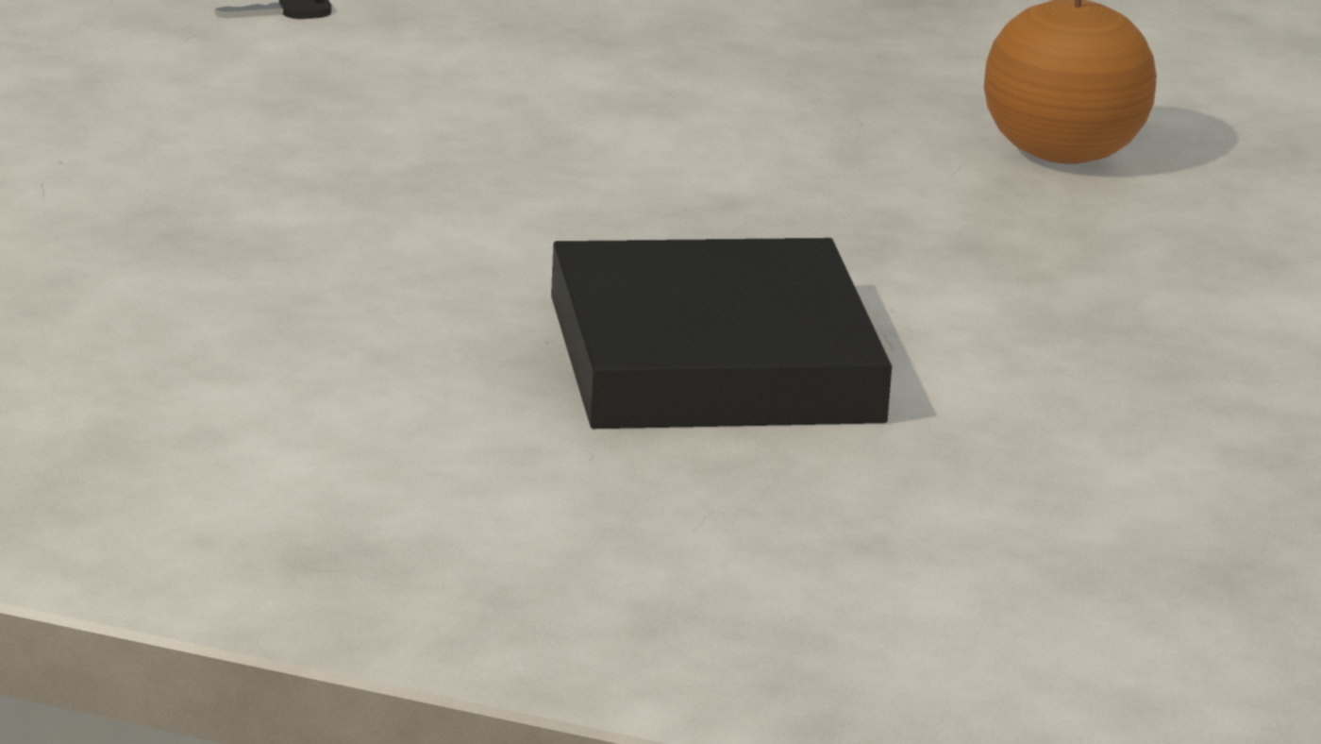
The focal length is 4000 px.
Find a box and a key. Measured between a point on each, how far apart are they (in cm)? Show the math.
Box: pixel (718, 333), depth ≈ 126.5 cm
Key: pixel (280, 8), depth ≈ 156.9 cm
Offset across the image ≈ 21.2 cm
Depth offset = 156.9 - 126.5 = 30.4 cm
Straight-line distance = √(offset across the image² + depth offset²) = √(21.2² + 30.4²) = 37.1 cm
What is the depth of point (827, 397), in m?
1.253
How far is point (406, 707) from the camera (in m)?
1.093
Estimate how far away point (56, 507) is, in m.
1.180
